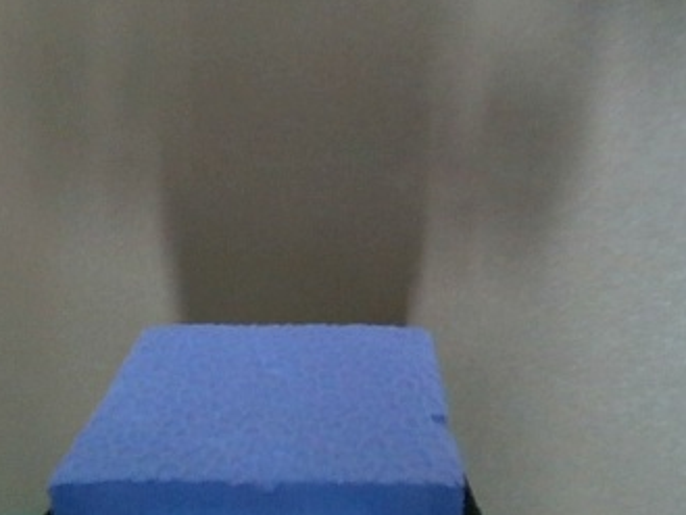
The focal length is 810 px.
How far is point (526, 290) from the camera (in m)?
0.20
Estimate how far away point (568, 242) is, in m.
0.19
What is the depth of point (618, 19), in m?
0.18
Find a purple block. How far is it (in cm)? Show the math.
Pixel: (255, 499)
Opposite edges: (53, 506), (461, 506)
Apparent span = 461 - 53 = 408 px
Real span: about 5.7 cm
Distance from the camera = focal length * real span / apparent span = 810 * 5.7 / 408 = 11.3 cm
